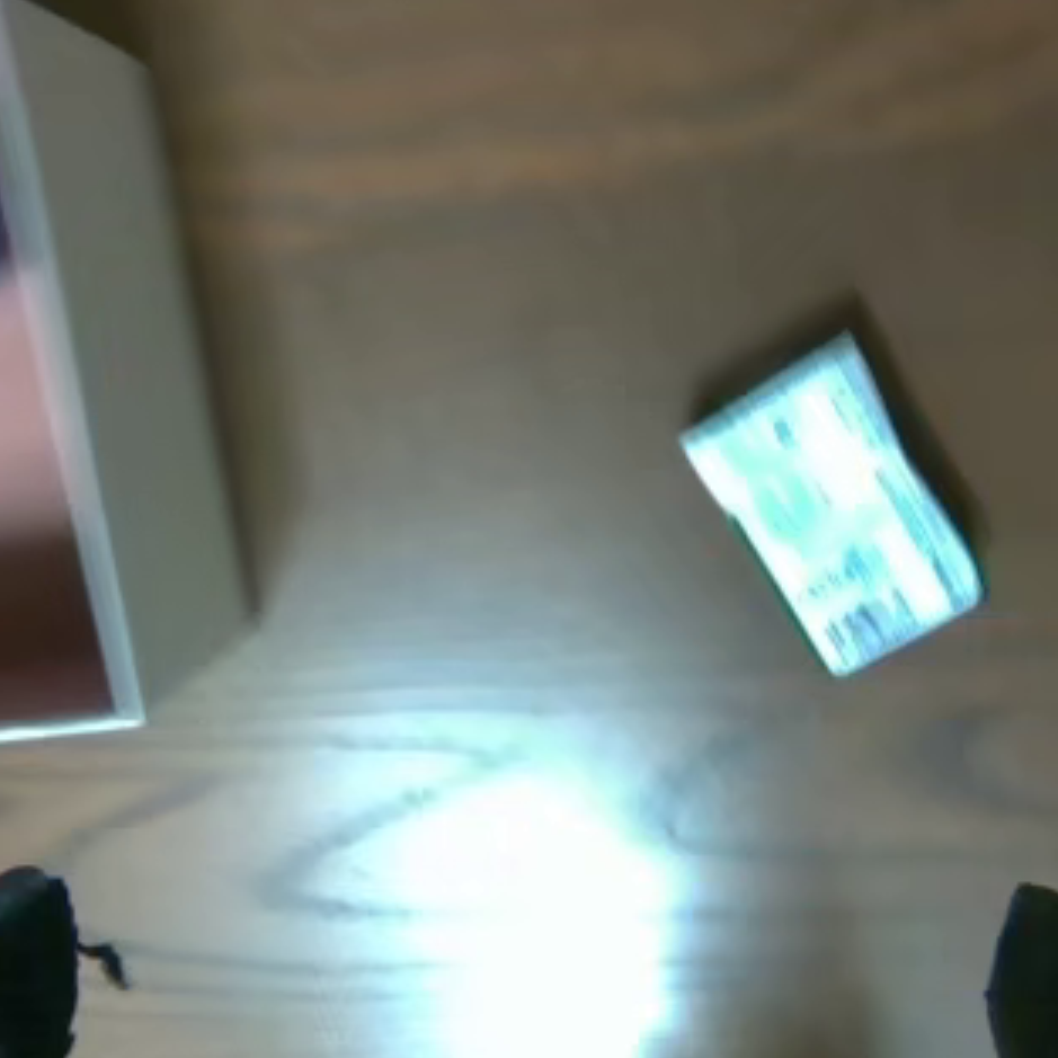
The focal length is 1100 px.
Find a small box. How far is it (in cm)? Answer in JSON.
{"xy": [836, 508], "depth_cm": 31.9}
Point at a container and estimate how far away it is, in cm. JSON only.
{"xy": [143, 471], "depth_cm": 30.9}
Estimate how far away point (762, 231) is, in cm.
33.5
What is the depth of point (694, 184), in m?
0.335
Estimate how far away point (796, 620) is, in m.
0.332
